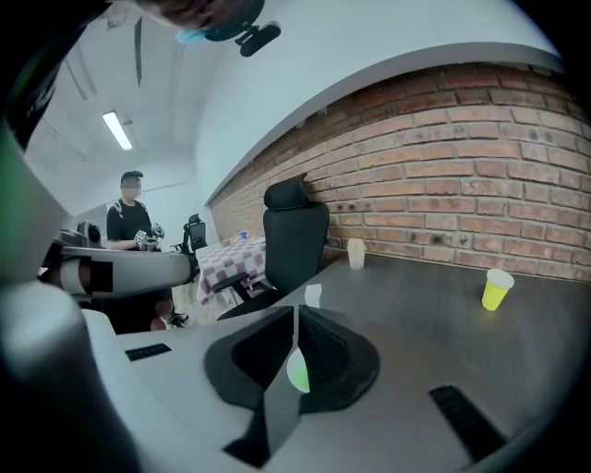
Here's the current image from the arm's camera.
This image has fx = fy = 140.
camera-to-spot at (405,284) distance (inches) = 12.7
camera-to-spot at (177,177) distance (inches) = 96.1
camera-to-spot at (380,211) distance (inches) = 18.5
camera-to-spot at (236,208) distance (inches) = 61.2
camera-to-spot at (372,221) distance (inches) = 19.9
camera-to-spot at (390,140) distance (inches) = 14.3
